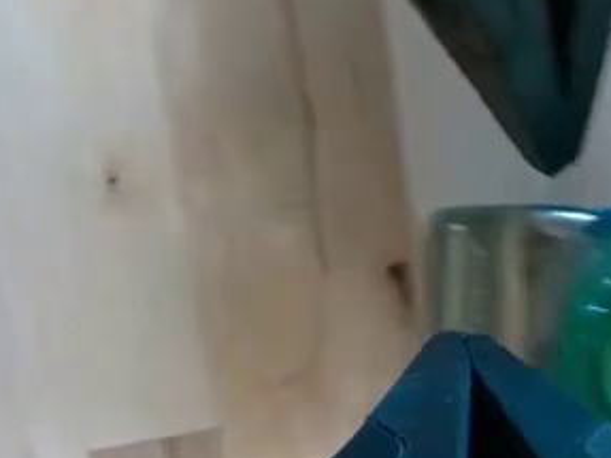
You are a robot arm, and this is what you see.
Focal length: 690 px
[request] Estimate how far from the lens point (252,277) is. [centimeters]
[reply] 24 cm
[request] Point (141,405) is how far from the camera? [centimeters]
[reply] 24 cm
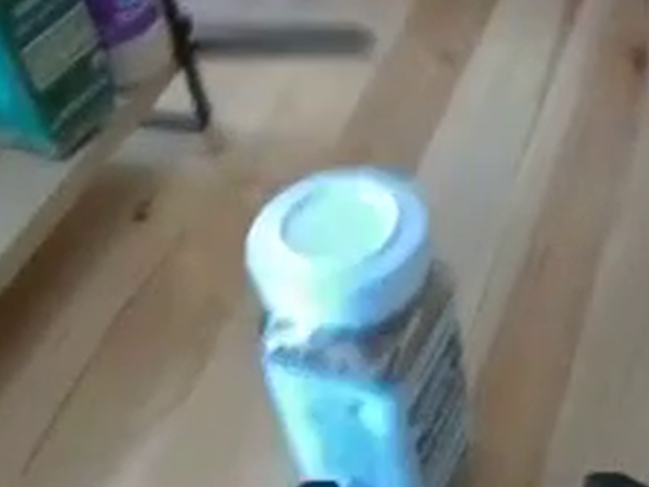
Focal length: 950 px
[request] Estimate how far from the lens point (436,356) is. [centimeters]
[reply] 25 cm
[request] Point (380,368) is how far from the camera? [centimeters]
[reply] 23 cm
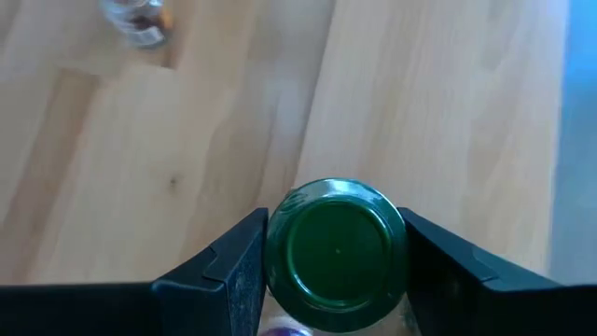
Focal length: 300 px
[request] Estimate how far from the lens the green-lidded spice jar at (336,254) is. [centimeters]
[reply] 8 cm
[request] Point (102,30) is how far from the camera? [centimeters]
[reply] 25 cm
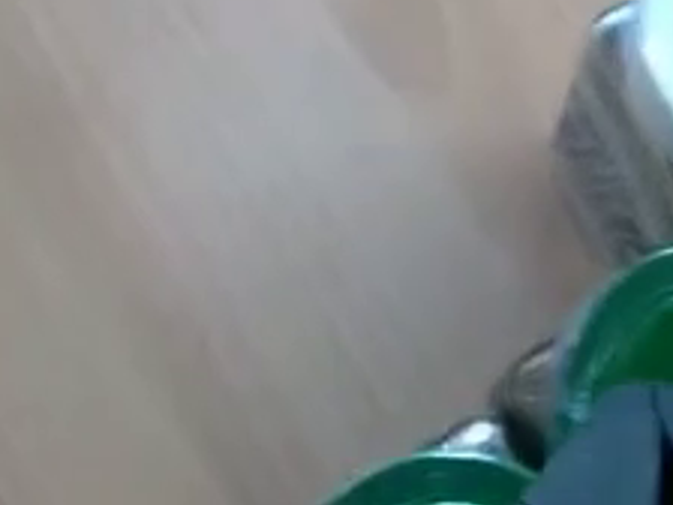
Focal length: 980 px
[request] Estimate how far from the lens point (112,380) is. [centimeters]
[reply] 24 cm
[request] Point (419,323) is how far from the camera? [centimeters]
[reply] 23 cm
